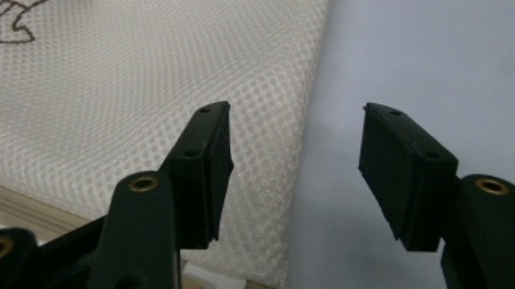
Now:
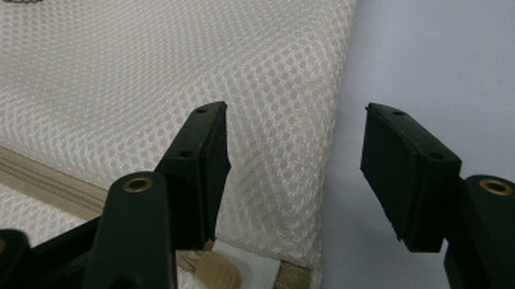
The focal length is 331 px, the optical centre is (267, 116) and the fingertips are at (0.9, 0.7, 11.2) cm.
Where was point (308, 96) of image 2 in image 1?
[273, 123]
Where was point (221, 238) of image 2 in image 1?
[192, 260]
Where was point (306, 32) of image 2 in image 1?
[272, 65]
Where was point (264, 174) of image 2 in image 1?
[232, 197]
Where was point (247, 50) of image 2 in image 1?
[218, 82]
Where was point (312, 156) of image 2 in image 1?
[277, 179]
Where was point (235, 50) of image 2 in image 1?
[208, 82]
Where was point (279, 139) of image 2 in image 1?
[246, 164]
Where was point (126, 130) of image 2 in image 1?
[104, 159]
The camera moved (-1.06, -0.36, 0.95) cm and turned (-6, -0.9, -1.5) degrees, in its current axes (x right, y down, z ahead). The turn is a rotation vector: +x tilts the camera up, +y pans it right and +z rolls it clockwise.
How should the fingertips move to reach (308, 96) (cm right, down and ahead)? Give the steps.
Match in image 1: (273, 123)
Lens distortion: small
Without the rotation = (273, 123) rotated by (6, 0.9, 1.5) degrees = (279, 88)
Disparity in x = 279 - 308 = -29 px
Pixels from centre = 279 - 267 = 12 px
Depth = (focal length · move right - pixels from centre · move ahead) / disparity = (331 · (-1.06) - 12 · 0.95) / (-29) = (-350.86 - 11.4) / (-29) = -362.26 / (-29) = 12.5 cm
Right of the camera = (x - centre x) · depth / focal length = (308 - 267) · 12.5 / 331 = 1.5 cm
Down from the camera = (y - centre y) · depth / focal length = (96 - 116) · 12.5 / 331 = -0.8 cm
From the fingertips = (right, down, depth) - fingertips = (1.5, -0.8, 12.5) - (0.9, 0.7, 11.2) = (0.6, -1.5, 1.3) cm
Between the fingers? no
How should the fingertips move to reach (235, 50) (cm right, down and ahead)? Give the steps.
Match in image 1: (208, 82)
Lens distortion: small
Without the rotation = (208, 82) rotated by (6, 0.9, 1.5) degrees = (214, 45)
Disparity in x = 214 - 235 = -21 px
Pixels from centre = 214 - 267 = -53 px
Depth = (focal length · move right - pixels from centre · move ahead) / disparity = (331 · (-1.06) - (-53) · 0.95) / (-21) = (-350.86 - (-50.35)) / (-21) = -300.51 / (-21) = 14.3 cm
Right of the camera = (x - centre x) · depth / focal length = (235 - 267) · 14.3 / 331 = -1.4 cm
Down from the camera = (y - centre y) · depth / focal length = (50 - 116) · 14.3 / 331 = -2.9 cm
From the fingertips = (right, down, depth) - fingertips = (-1.4, -2.9, 14.3) - (0.9, 0.7, 11.2) = (-2.3, -3.6, 3.1) cm
Between the fingers? no
